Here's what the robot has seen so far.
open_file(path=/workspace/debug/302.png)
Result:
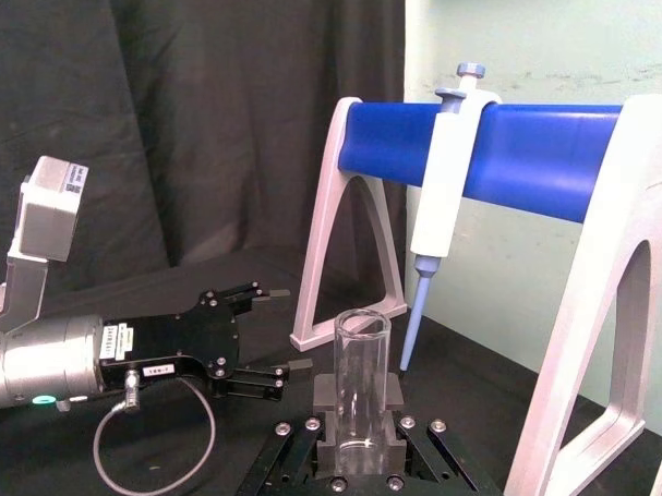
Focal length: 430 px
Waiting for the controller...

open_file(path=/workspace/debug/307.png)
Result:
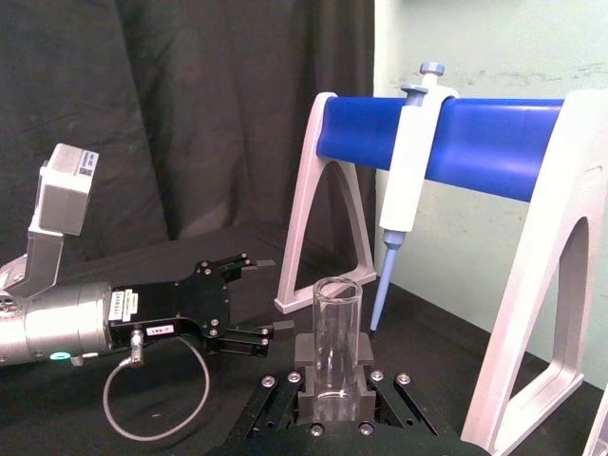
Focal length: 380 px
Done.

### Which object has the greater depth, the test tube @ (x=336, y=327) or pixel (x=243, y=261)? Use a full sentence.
For the test tube @ (x=336, y=327) versus pixel (x=243, y=261), the deeper object is pixel (x=243, y=261).

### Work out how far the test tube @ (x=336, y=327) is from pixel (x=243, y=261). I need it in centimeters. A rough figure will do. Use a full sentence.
From the test tube @ (x=336, y=327) to pixel (x=243, y=261) it is 26 cm.

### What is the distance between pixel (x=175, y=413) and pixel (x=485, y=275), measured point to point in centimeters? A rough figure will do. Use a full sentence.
The distance separating pixel (x=175, y=413) and pixel (x=485, y=275) is roughly 69 cm.

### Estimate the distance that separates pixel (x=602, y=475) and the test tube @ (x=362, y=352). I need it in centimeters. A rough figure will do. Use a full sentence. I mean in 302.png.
Taking depth into account, pixel (x=602, y=475) and the test tube @ (x=362, y=352) are 33 cm apart.

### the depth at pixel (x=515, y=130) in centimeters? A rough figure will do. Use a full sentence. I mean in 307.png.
By my estimate, pixel (x=515, y=130) is 26 cm from the camera.

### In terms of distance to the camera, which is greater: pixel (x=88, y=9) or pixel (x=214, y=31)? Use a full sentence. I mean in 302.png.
Comparing pixel (x=88, y=9) with pixel (x=214, y=31), the object at greater depth is pixel (x=214, y=31).

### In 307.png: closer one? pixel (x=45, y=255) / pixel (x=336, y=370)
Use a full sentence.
Looking at pixel (x=45, y=255) and pixel (x=336, y=370), the camera sits closer to pixel (x=336, y=370).

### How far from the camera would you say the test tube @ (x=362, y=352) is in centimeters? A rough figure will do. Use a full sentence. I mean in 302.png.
From where the picture was taken, the test tube @ (x=362, y=352) is about 13 cm away.

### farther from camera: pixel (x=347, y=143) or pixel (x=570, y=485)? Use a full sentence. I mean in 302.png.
Of pixel (x=347, y=143) and pixel (x=570, y=485), the one farther from the camera is pixel (x=347, y=143).

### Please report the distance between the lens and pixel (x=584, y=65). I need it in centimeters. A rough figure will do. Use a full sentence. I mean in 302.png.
The camera sees pixel (x=584, y=65) at a depth of 61 cm.

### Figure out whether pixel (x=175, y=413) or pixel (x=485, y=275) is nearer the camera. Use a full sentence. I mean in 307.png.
Comparing how far pixel (x=485, y=275) and pixel (x=175, y=413) are from the camera, the nearer is pixel (x=175, y=413).

